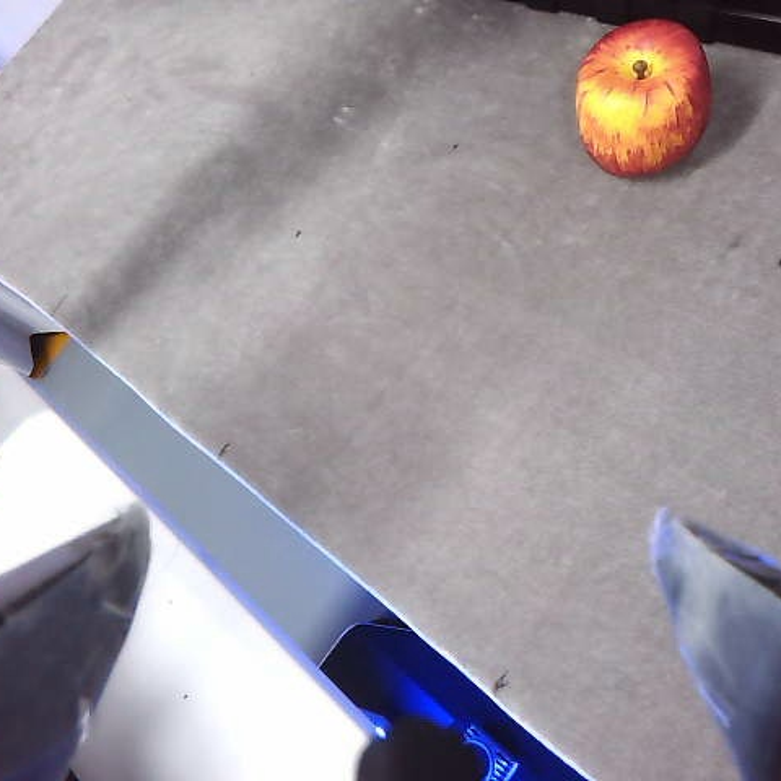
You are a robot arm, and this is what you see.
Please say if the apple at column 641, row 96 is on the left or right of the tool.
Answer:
right
